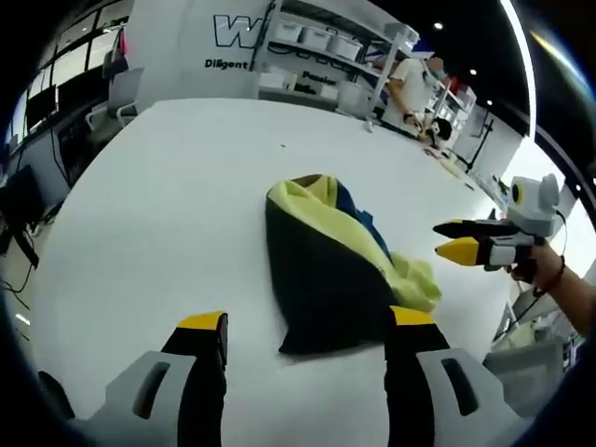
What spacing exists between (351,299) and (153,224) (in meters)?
0.245

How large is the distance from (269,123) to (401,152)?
2.029ft

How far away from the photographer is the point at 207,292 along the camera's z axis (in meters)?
0.168

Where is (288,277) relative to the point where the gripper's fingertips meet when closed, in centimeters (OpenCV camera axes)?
(-1.1, 0.1, 5.5)

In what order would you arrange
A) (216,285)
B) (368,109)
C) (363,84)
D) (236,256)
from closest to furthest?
(216,285) < (236,256) < (368,109) < (363,84)

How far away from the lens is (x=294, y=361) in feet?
0.472

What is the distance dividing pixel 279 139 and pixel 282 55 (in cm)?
232.2

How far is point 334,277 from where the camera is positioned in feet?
0.549

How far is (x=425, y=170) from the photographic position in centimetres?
71.8

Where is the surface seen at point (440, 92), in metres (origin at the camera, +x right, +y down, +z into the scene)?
(2.523, -2.381, 2.321)

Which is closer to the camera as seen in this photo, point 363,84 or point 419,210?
point 419,210

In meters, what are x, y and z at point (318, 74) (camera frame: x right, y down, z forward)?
(0.227, -2.070, 2.161)

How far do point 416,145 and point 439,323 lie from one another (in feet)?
4.417

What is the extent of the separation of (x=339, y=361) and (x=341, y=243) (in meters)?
0.118

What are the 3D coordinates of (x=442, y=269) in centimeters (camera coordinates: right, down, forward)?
(25.5, 8.4, 28.6)

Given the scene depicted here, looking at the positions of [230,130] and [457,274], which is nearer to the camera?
[457,274]

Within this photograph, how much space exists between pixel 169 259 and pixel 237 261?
0.259 ft

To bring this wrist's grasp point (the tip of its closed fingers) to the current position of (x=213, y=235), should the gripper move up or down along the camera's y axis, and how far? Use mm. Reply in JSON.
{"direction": "up", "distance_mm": 36}

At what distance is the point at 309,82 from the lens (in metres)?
2.223

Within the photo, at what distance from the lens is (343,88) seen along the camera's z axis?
1.848m

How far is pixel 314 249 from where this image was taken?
0.180 metres

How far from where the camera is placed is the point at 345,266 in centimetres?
17.3

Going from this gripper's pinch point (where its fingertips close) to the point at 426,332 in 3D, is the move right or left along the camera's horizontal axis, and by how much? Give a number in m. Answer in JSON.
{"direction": "right", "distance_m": 0.063}

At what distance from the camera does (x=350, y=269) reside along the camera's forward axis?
0.564ft

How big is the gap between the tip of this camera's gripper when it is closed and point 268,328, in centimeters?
6.6

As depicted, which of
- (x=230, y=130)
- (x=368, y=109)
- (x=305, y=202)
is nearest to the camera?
(x=305, y=202)
